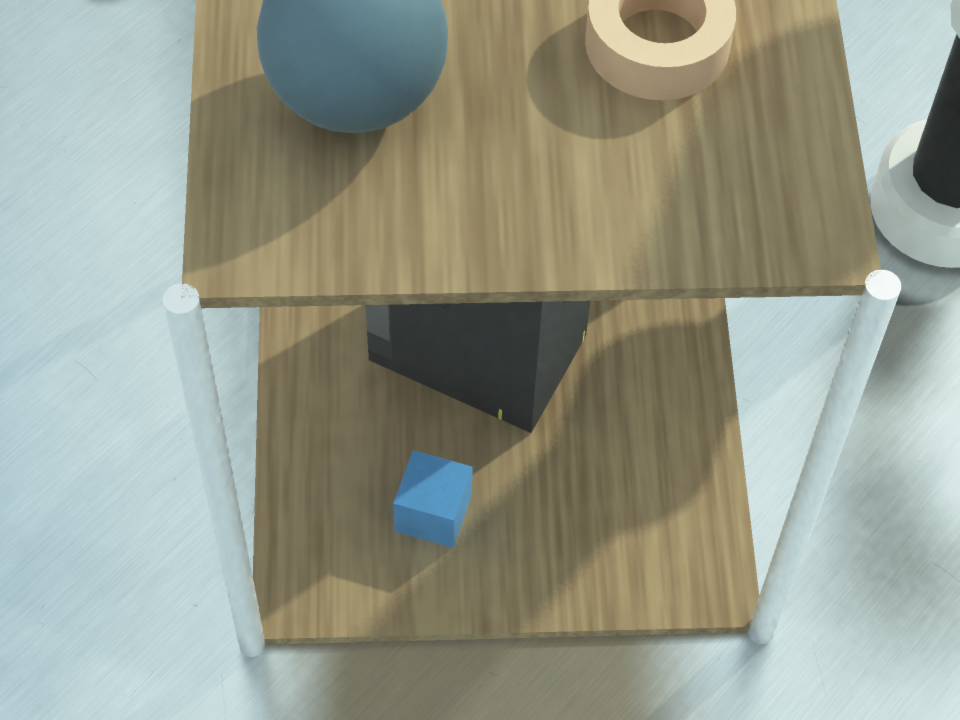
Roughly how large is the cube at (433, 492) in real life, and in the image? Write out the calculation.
Actual size ≈ 4.0 cm
Opposite edges: (421, 538), (443, 459)
Apparent size = √((443 − 421)² + (538 − 459)²) = 82 px
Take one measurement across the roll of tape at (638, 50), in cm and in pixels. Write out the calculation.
Actual size ≈ 5.2 cm
Opposite edges: (586, 50), (729, 50)
Apparent size = 729 − 586 = 143 px
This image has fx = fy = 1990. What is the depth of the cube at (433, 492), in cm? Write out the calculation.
Depth = focal length × actual size / apparent size = 1990 × 4.0 / 82 = 97.1 cm
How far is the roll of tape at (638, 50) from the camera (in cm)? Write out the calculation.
Depth = focal length × actual size / apparent size = 1990 × 5.2 / 143 = 72.4 cm
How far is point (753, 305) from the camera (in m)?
1.04
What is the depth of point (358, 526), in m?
0.96
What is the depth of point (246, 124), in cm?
71.8
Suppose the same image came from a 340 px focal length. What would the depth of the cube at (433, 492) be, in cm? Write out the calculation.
Depth = focal length × actual size / apparent size = 340 × 4.0 / 82 = 16.6 cm
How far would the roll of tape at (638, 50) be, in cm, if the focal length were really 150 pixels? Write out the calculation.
Depth = focal length × actual size / apparent size = 150 × 5.2 / 143 = 5.5 cm
